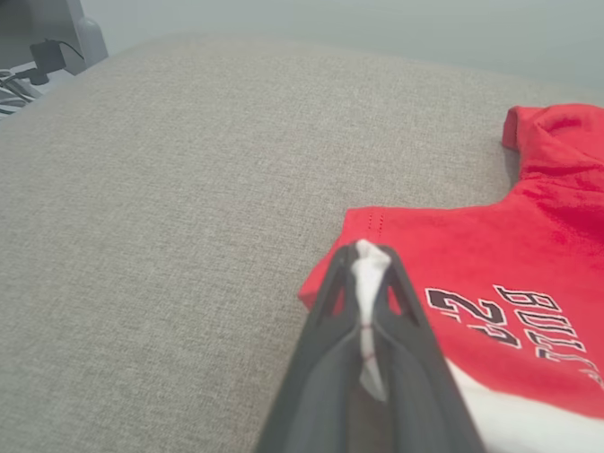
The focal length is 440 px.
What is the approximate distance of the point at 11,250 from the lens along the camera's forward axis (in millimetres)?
237

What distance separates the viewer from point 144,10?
78.5 cm

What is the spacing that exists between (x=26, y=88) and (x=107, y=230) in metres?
1.133

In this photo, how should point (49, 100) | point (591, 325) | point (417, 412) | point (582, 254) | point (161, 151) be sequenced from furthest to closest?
point (49, 100), point (161, 151), point (582, 254), point (591, 325), point (417, 412)

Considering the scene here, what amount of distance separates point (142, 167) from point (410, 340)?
0.238 metres

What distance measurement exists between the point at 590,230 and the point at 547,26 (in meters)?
0.550

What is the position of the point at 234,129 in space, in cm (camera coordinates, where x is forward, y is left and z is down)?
(30.5, 4.4, -6.5)

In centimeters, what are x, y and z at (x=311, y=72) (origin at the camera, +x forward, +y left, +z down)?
(38.3, -0.9, -13.3)

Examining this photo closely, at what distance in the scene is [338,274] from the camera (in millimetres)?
95

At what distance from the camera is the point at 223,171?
0.271 meters

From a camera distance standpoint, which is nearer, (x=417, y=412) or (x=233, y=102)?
(x=417, y=412)

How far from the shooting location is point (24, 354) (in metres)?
0.194

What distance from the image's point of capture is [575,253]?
19.6cm

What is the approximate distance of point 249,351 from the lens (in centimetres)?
18.7

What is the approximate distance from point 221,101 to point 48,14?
5.495ft

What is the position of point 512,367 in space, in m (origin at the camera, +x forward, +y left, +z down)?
(0.137, -0.069, 0.047)

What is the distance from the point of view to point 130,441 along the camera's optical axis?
6.59 inches

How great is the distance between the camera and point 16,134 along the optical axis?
0.329 m

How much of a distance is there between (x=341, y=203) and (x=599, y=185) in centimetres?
13.4

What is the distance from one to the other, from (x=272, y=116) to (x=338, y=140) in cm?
5.6

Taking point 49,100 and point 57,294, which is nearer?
point 57,294

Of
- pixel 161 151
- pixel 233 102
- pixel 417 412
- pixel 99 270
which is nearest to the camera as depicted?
pixel 417 412

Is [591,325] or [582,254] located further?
[582,254]
